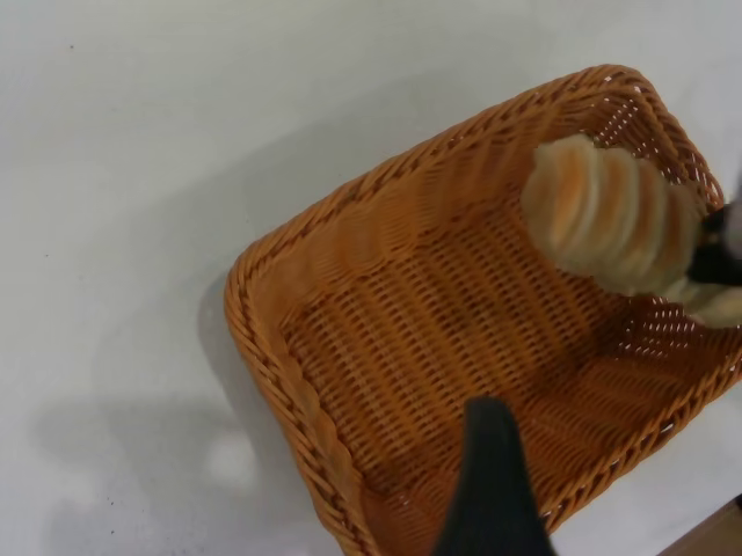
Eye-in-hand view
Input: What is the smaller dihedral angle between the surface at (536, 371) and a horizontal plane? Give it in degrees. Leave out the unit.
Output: 3
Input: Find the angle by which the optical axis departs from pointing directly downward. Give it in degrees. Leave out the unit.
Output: 20
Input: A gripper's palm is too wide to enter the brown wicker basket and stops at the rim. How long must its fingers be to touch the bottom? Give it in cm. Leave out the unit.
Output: 8.2
